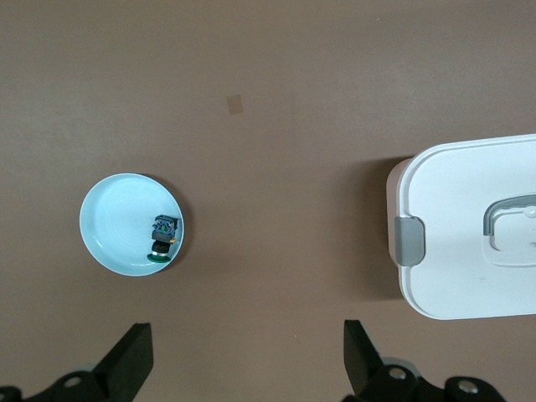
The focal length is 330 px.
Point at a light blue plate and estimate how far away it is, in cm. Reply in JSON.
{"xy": [120, 209], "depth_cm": 57.8}
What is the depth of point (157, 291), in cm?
60.6
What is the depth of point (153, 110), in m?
0.55
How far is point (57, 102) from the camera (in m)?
0.55
